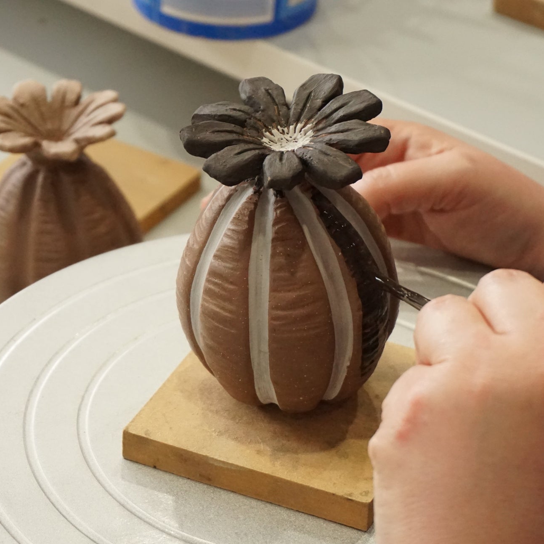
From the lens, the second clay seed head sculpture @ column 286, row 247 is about 43.8 centimetres away.
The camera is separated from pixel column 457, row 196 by 56.7 centimetres.
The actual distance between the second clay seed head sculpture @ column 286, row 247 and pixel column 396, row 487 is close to 9.2 centimetres.
